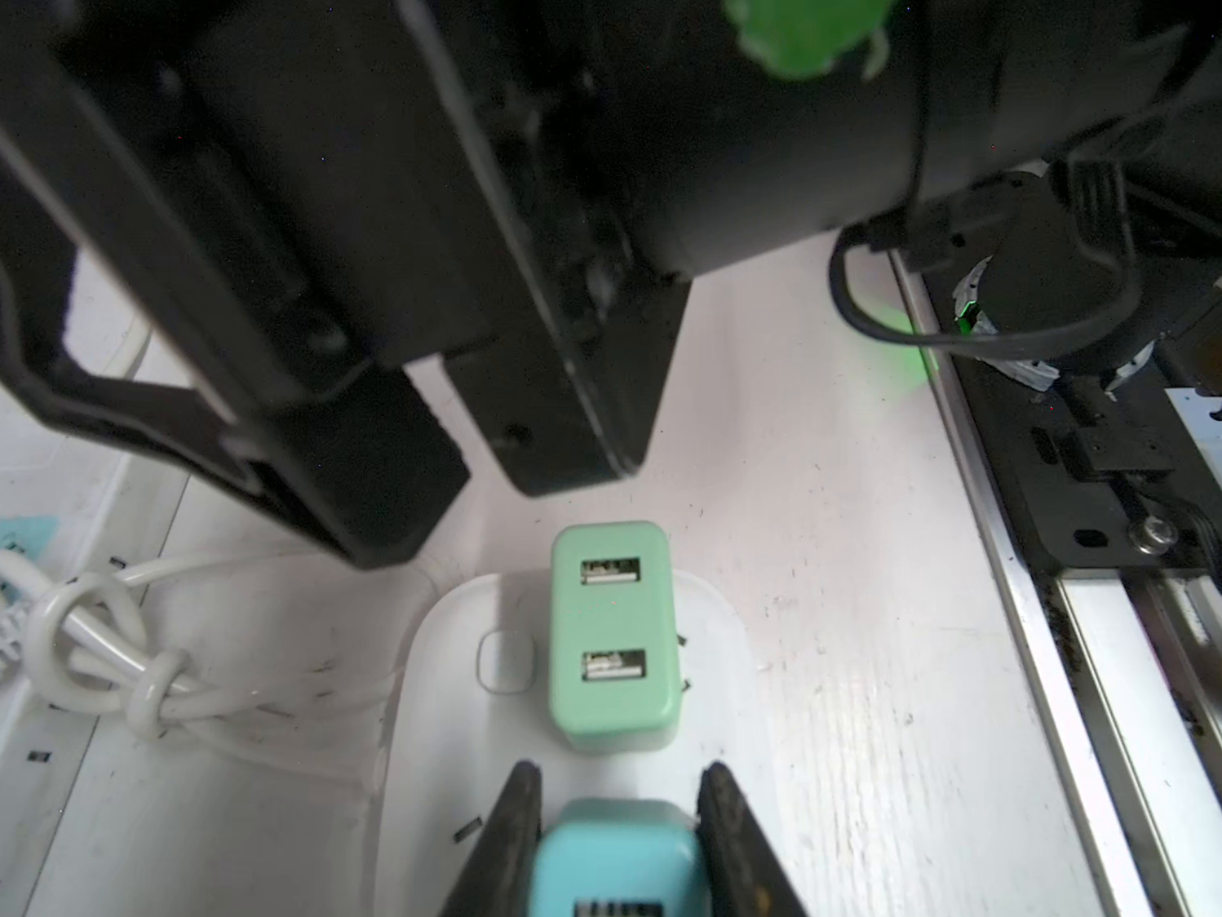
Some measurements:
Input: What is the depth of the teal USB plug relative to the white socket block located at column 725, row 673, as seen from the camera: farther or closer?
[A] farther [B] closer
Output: B
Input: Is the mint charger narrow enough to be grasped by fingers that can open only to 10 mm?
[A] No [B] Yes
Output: A
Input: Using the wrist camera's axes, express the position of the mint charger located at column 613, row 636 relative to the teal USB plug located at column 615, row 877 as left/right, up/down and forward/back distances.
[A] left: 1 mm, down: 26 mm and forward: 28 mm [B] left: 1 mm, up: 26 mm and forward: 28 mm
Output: B
